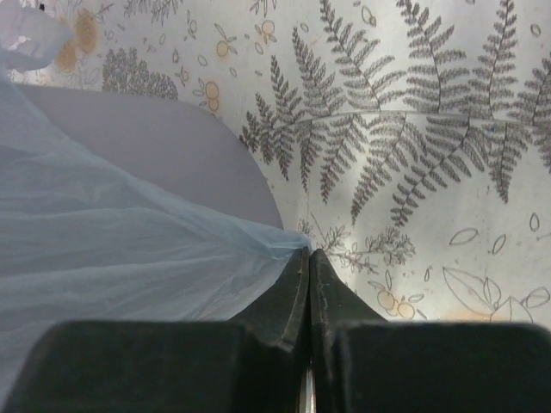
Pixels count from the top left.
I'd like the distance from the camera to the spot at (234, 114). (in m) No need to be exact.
0.21 meters

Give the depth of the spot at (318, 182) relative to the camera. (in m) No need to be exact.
0.18 meters

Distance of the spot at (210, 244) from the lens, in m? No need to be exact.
0.19 meters

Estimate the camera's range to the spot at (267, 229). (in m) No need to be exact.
0.19 meters

